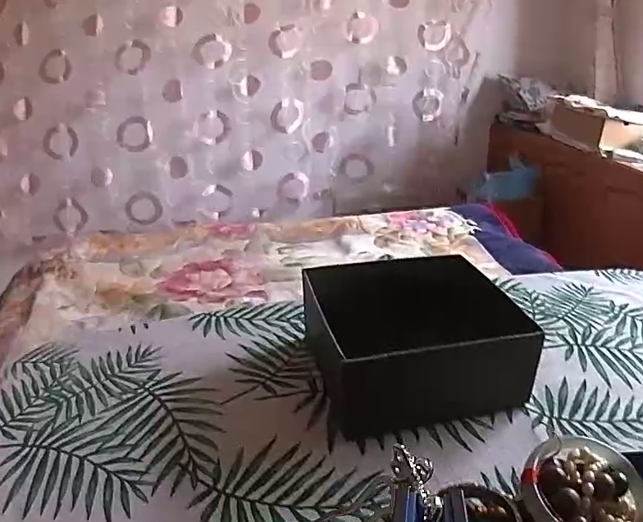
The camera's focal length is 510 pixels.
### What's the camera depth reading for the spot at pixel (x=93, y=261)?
Looks like 129 centimeters.

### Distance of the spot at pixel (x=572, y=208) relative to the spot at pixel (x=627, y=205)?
Best guess: 29 centimeters.

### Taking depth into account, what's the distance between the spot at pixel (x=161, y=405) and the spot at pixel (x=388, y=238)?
Straight line: 115 centimeters.

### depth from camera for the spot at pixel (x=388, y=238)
It's roughly 142 centimeters from the lens.

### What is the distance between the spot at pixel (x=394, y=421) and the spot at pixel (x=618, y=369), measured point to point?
roughly 20 centimeters

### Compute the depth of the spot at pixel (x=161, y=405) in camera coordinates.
Roughly 32 centimeters from the viewpoint.

